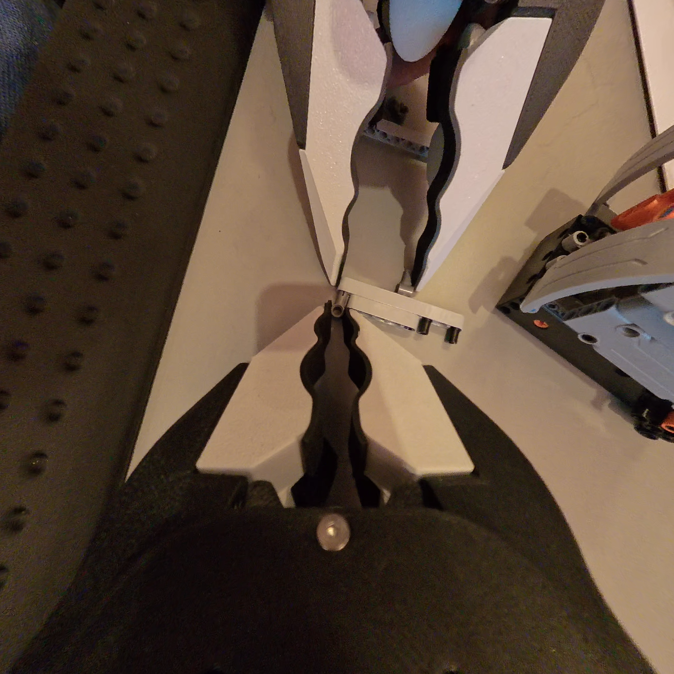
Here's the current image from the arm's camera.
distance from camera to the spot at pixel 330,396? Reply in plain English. It's 5.9 inches away.
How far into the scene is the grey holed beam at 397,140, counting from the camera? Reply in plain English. The depth is 6.9 inches.
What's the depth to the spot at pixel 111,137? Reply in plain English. Maybe 5.7 inches.
